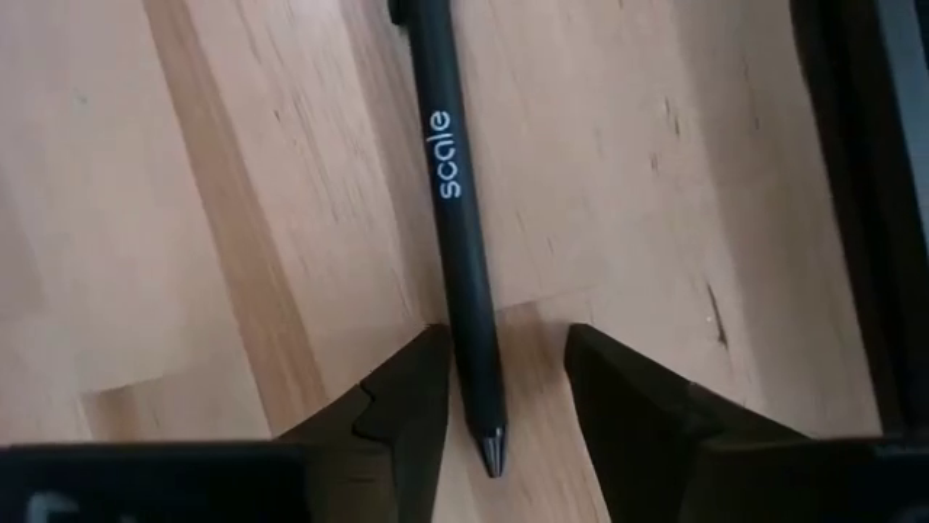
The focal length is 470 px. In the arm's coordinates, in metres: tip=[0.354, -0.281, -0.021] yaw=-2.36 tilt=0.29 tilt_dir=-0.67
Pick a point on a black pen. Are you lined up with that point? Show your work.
Black pen: pixel (457, 238)
Spot straight below the gripper: (518, 341)
Offset right in the image ≈ -0.013 m
Offset up in the image ≈ 0.025 m
Image right, in the arm's axes = (cos(yaw), sin(yaw)) = (cos(-2.36), sin(-2.36)) = (-0.710, -0.704)
Image up, in the arm's axes = (-sin(yaw), cos(yaw)) = (0.704, -0.710)
Move = offset right × image right + offset up × image up = -0.013 × (-0.710, -0.704) + 0.025 × (0.704, -0.710) = (0.027, -0.009) m
New position = tip + move = (0.354, -0.281) + (0.027, -0.009) = (0.381, -0.290) m
Length of the move = √(0.027² + (-0.009)²) = 0.028 m
Lined up (within 0.02 m)? 0.028 ≥ 0.02, so no
